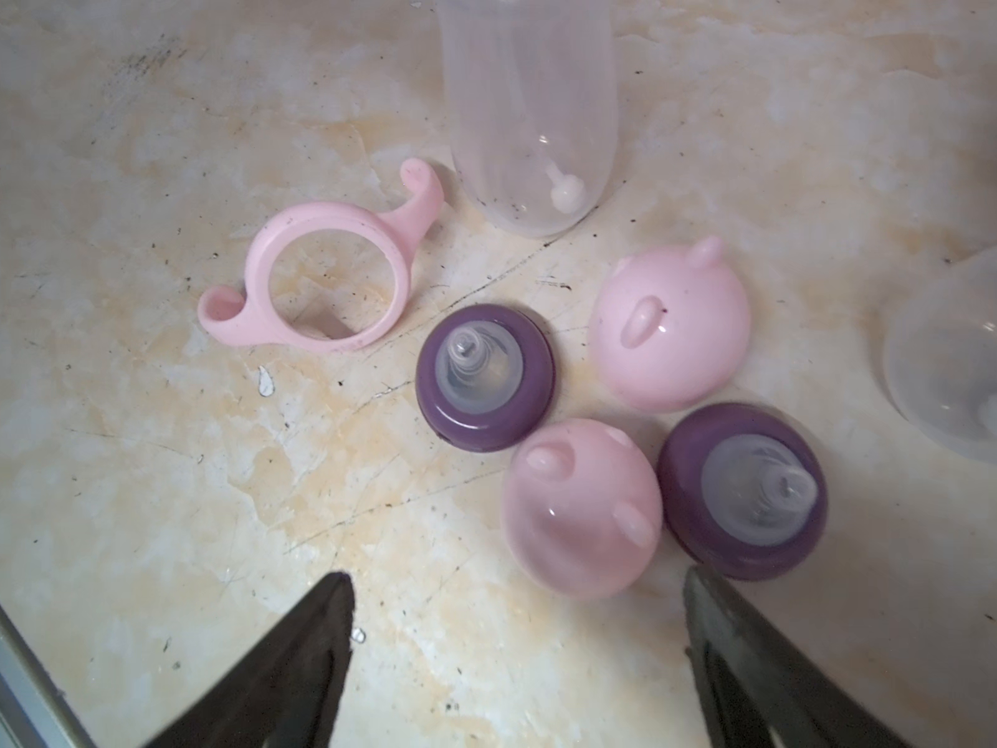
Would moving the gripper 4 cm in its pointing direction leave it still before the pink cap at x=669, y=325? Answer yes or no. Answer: Yes.
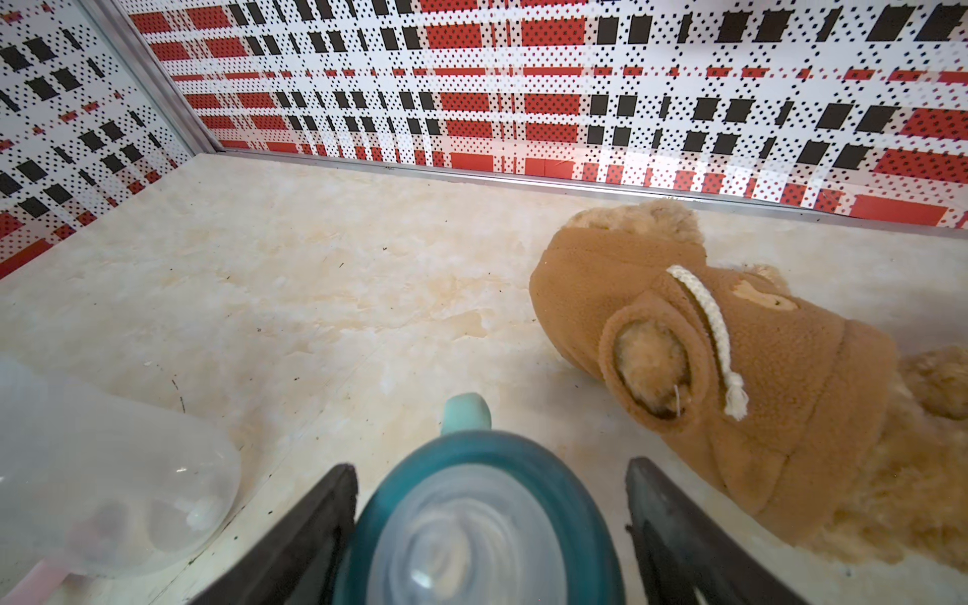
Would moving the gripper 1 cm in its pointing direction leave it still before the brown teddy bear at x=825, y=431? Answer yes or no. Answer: Yes.
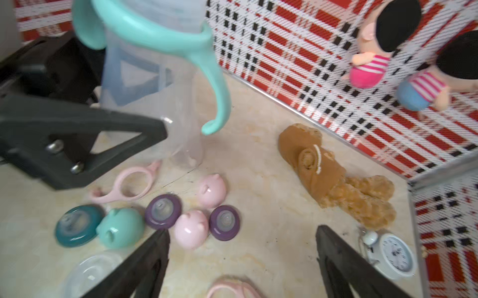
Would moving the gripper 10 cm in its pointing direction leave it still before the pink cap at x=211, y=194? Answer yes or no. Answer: Yes.
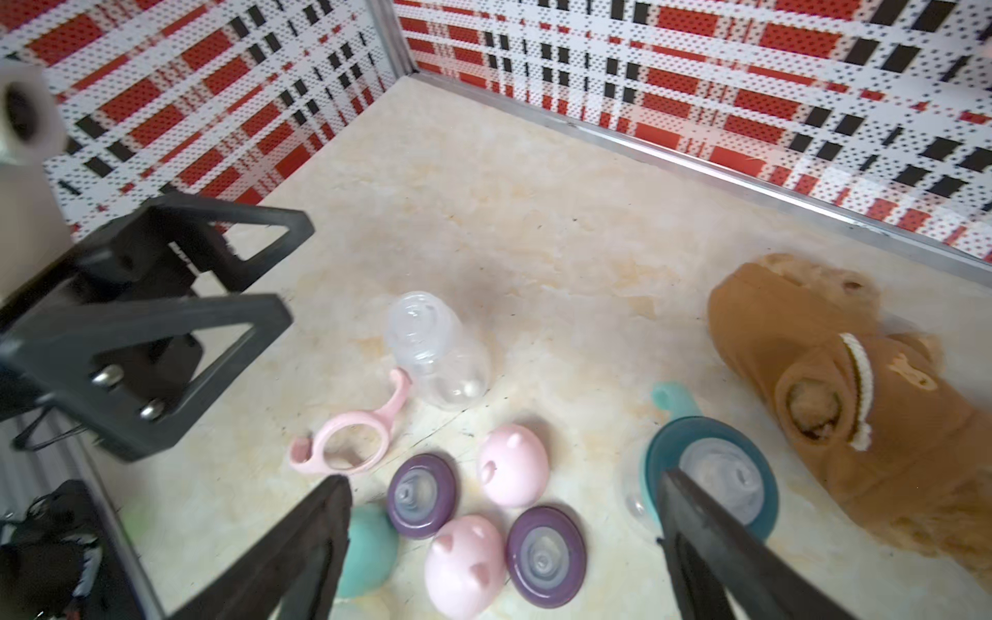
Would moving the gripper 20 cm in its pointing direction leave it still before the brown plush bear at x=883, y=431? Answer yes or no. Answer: No.
